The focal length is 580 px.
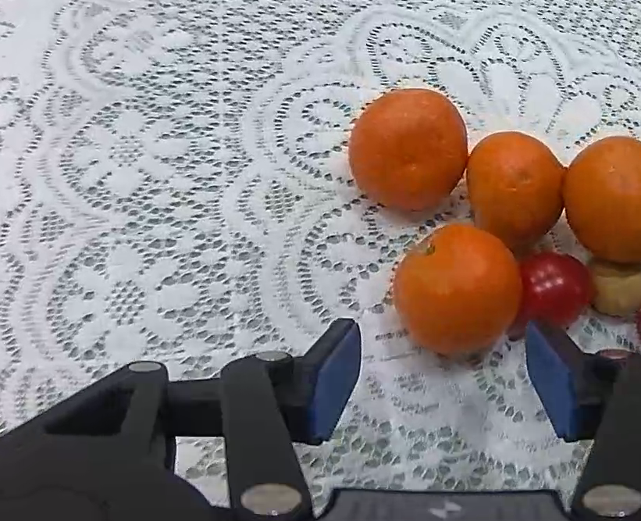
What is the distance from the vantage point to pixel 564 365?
116 mm

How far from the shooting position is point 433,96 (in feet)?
0.69

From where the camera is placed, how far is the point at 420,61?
28.4 cm

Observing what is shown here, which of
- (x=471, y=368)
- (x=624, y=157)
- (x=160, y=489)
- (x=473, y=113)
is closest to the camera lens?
(x=160, y=489)

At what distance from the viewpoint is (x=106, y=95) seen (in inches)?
10.14

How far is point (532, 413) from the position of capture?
7.56 inches

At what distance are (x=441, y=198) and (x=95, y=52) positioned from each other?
0.632ft

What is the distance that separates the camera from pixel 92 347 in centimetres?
19.7

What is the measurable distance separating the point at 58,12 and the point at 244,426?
0.29 m

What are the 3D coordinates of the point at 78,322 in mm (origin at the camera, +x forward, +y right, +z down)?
(201, -90, 24)

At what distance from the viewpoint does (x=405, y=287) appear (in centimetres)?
18.5

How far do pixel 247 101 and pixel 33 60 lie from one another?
0.12m

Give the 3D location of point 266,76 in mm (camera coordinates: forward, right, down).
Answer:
(271, -28, -87)

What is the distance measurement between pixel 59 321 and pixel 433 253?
137 mm

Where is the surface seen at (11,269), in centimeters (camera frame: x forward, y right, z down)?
(20.9, -12.4, 0.7)

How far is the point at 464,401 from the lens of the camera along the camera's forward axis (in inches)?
7.65

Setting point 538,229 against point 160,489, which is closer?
point 160,489

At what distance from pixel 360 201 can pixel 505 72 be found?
122 millimetres

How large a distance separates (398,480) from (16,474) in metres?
0.14

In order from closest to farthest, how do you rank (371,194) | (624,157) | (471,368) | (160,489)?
1. (160,489)
2. (624,157)
3. (471,368)
4. (371,194)

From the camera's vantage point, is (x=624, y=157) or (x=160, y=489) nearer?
(x=160, y=489)

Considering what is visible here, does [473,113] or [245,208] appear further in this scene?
[473,113]

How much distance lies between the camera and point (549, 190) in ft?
0.64
